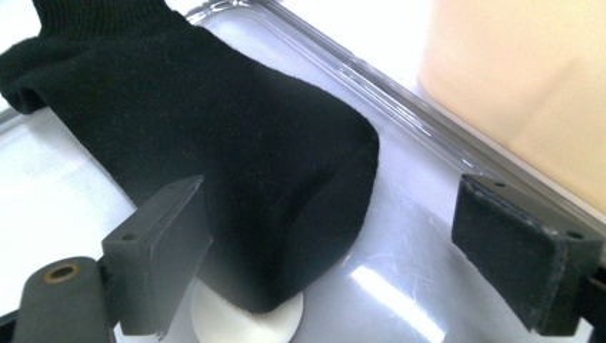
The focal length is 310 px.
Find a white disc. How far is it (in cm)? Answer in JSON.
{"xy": [245, 322], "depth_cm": 9.4}
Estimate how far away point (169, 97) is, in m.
0.135
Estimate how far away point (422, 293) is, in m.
0.100
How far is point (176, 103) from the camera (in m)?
0.131
